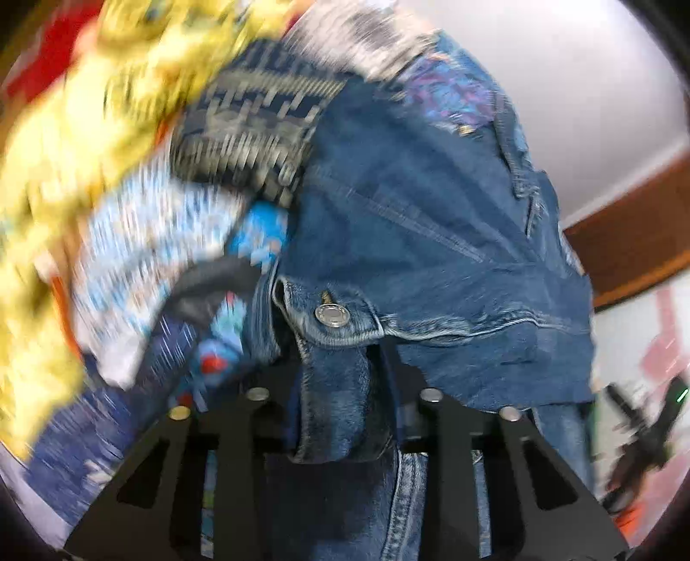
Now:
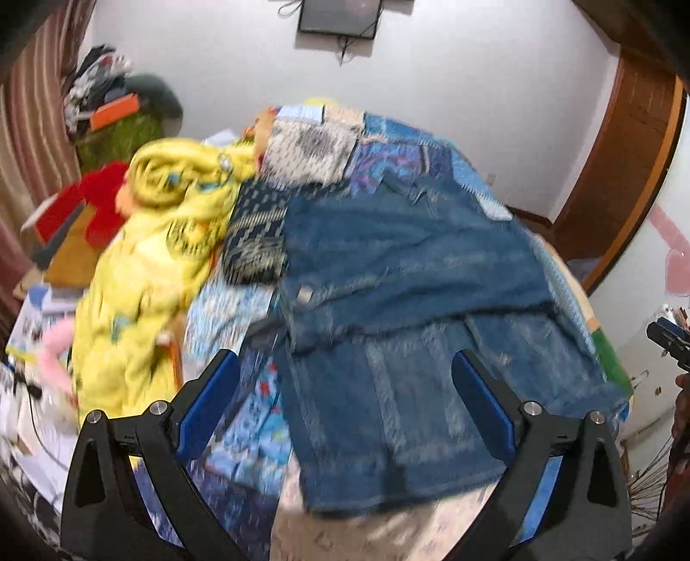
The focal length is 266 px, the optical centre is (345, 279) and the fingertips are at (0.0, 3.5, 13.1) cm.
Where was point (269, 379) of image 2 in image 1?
[198, 383]
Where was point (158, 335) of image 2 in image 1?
[35, 260]
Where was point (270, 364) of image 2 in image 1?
[207, 354]
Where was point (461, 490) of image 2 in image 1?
out of view
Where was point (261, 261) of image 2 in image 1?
[237, 149]
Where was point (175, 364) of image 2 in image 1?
[63, 307]
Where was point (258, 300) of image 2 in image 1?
[207, 219]
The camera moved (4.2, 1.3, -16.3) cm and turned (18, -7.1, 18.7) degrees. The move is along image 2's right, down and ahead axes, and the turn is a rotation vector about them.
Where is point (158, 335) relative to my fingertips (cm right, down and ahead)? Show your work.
Same point in image 1: (35, 260)
Lens distortion: too large to triangulate
Depth ≈ 26.4 cm
Right of the camera ≈ -23.1 cm
Down from the camera ≈ 7.0 cm
Offset = (right, down, depth) − fingertips = (-23.1, 7.0, 26.4) − (0.0, 3.5, 13.1) = (-23.1, 3.5, 13.3) cm
If I closed now, would that point be between the fingertips? no
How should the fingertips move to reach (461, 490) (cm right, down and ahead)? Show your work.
Same point in image 1: out of view, so can't triangulate
Depth ≈ 14.5 cm
Right of the camera ≈ 9.2 cm
Down from the camera ≈ 16.8 cm
Offset = (right, down, depth) − fingertips = (9.2, 16.8, 14.5) − (0.0, 3.5, 13.1) = (9.2, 13.3, 1.4) cm
If I closed now, would that point be between the fingertips? no
